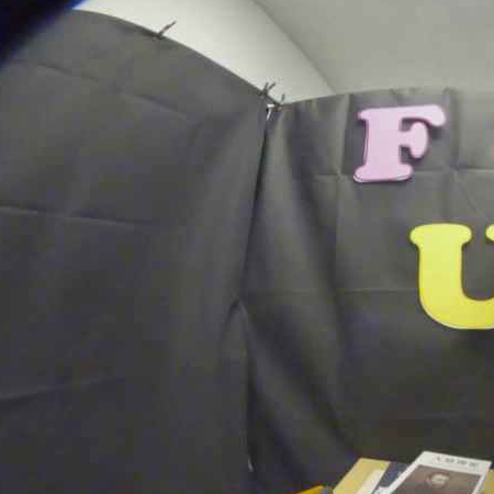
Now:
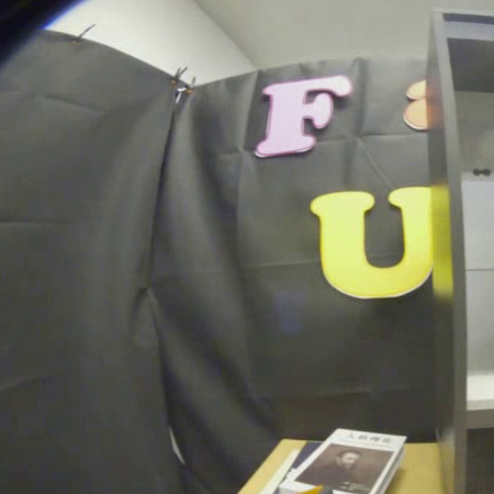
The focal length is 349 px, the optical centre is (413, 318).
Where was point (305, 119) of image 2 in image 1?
[402, 147]
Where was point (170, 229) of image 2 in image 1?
[265, 246]
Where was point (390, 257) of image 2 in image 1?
[485, 290]
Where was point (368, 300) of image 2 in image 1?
[462, 330]
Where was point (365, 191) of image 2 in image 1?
[462, 224]
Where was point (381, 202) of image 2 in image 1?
[478, 236]
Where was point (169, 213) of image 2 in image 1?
[264, 230]
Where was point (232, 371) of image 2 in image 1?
[319, 389]
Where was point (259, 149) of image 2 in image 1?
[358, 174]
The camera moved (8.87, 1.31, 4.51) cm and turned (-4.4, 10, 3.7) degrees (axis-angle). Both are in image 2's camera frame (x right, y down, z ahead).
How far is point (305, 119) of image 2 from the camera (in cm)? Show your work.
Same point in image 1: (402, 147)
Lens distortion: too large to triangulate
Estimated depth ≈ 92.1 cm
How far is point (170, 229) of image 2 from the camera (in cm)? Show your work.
Same point in image 1: (265, 246)
Lens distortion: too large to triangulate
Estimated depth ≈ 84.0 cm
